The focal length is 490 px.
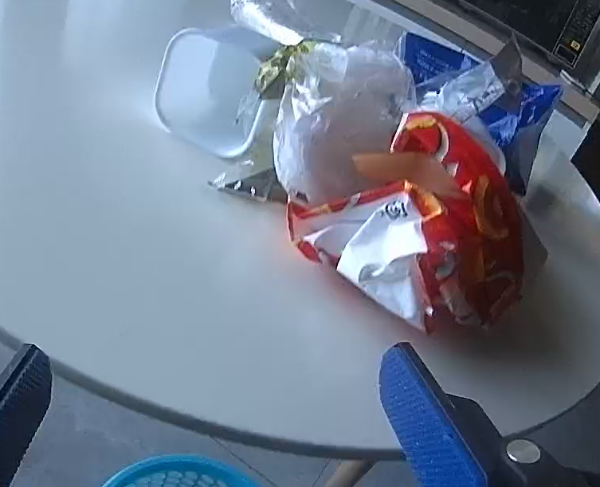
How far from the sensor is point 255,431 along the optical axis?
142mm

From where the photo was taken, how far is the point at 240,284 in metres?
0.186

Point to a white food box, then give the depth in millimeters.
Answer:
(209, 90), 226 millimeters

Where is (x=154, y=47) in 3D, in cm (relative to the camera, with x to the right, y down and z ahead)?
(-10.4, -14.5, 32.7)

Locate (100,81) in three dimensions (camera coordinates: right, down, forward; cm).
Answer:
(-11.6, -9.7, 26.2)

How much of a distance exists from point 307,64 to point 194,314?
116 millimetres

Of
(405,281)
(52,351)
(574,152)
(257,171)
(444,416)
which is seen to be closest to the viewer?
(444,416)

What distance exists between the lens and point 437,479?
8.1cm

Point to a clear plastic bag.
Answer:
(337,130)

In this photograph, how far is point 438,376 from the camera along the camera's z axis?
0.189 m

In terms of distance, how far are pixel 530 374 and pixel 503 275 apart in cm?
5.7

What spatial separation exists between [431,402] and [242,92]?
0.176 meters

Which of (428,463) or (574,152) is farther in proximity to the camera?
(574,152)

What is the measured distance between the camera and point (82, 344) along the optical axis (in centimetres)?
14.0

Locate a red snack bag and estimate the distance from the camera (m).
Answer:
(441, 233), 0.171 m

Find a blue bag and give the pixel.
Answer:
(512, 106)

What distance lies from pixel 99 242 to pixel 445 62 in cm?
31.6

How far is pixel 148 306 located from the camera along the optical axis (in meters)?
0.161

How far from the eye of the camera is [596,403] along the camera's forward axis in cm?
131.8

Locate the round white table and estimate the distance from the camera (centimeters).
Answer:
(50, 146), 20.3 centimeters

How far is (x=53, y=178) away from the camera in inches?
7.41

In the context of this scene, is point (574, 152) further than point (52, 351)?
Yes
